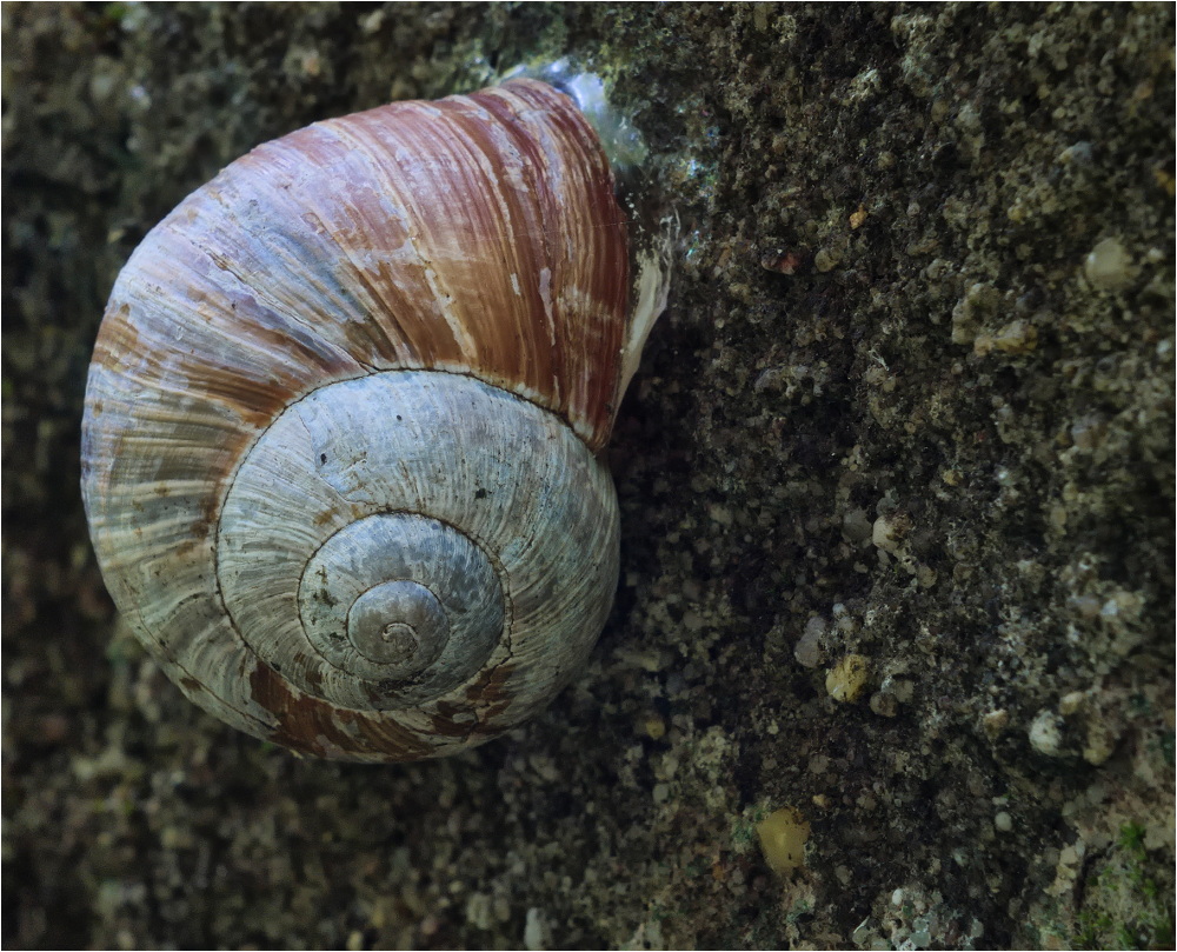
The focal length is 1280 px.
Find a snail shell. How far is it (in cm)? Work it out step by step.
Position in the image: (370, 424)
Edge pixels: (285, 744), (464, 99)
Apparent size = √((464 − 285)² + (744 − 99)²) = 669 px
Physical size ≈ 3.8 cm
Depth = focal length × physical size ÷ apparent size = 1280 × 3.8 ÷ 669 = 7.3 cm
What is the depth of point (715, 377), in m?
0.080
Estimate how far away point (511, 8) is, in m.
0.089
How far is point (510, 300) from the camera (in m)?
0.074
